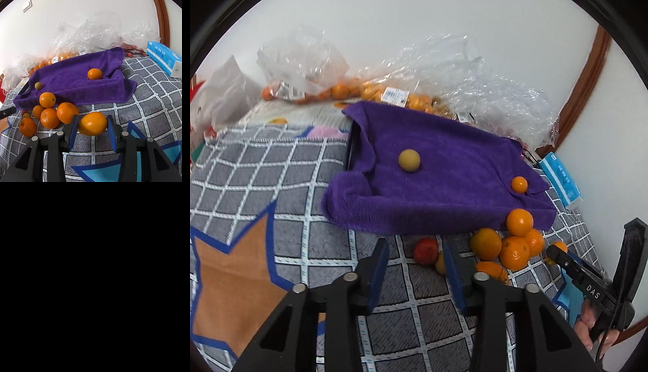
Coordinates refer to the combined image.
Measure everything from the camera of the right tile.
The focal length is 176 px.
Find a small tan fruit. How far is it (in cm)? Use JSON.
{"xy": [409, 160], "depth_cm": 20.1}
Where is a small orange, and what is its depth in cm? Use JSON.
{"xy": [519, 184], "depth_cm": 25.8}
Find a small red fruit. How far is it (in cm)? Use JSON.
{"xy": [425, 251], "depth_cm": 14.0}
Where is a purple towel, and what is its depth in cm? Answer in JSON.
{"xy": [447, 183], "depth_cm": 22.7}
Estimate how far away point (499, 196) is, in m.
0.250
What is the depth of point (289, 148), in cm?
17.8
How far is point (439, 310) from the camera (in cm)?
12.2
